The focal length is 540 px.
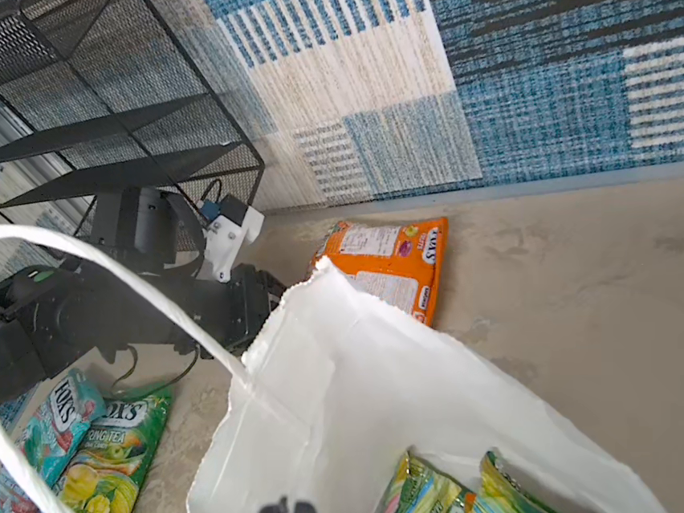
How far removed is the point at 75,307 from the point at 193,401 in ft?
0.837

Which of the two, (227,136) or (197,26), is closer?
(197,26)

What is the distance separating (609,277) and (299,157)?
0.359m

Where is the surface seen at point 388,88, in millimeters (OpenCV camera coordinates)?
(44, -164, 567)

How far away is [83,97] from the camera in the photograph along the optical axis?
0.666 m

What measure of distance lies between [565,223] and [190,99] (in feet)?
1.334

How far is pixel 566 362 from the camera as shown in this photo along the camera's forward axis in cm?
45.1

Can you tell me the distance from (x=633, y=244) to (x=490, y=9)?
0.740 feet

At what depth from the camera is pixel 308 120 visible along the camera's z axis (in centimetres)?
62.1

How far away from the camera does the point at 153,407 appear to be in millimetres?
571

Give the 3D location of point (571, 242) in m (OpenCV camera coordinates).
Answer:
(0.203, -0.013, 0.516)

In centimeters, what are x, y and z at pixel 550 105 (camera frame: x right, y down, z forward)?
(19.5, -13.6, 53.9)

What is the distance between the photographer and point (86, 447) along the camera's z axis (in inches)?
22.17

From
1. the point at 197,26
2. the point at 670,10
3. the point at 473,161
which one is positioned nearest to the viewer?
the point at 670,10

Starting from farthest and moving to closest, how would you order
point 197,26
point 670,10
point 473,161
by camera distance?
point 473,161 > point 197,26 > point 670,10

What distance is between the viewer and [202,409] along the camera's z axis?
1.874 ft

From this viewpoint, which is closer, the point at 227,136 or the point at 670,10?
the point at 670,10

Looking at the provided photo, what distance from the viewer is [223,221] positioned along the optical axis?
53.1 centimetres

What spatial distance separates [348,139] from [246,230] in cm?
17.0

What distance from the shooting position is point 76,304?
35.9 centimetres

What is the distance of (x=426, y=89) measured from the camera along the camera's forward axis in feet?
1.830

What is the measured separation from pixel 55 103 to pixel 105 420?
0.394 m

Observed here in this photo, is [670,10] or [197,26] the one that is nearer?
[670,10]
